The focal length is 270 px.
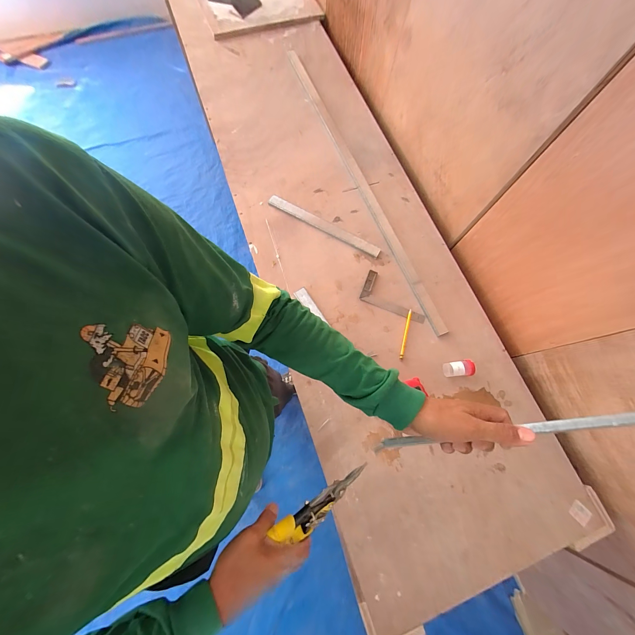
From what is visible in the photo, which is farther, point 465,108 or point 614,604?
point 614,604

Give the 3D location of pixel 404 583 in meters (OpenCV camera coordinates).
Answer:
(0.191, 0.584, 0.599)

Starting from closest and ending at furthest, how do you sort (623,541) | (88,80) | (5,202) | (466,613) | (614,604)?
(5,202)
(623,541)
(614,604)
(466,613)
(88,80)

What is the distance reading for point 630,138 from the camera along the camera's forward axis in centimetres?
43.3

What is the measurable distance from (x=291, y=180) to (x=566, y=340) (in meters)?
0.870

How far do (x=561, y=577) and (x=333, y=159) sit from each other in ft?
5.158

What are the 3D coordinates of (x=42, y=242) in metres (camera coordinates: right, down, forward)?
(-0.168, -0.046, 0.166)

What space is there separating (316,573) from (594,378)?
119.5cm

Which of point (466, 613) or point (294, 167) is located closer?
point (294, 167)

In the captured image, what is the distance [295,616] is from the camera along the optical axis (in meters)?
1.068

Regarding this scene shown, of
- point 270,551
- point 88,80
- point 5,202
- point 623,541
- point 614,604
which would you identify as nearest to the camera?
point 5,202

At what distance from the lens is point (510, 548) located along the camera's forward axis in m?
0.613

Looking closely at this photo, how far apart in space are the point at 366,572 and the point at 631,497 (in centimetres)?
62.0

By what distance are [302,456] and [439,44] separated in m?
1.469

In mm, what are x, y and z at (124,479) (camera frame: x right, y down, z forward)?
(-156, 131, 221)

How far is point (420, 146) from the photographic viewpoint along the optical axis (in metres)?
0.850

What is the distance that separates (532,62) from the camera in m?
0.517

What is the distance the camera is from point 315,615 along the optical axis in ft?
3.511

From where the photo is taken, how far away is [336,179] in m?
0.900

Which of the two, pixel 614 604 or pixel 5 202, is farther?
pixel 614 604

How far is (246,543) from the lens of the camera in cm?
37.0

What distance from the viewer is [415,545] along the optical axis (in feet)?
2.016

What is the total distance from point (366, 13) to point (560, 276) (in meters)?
0.927
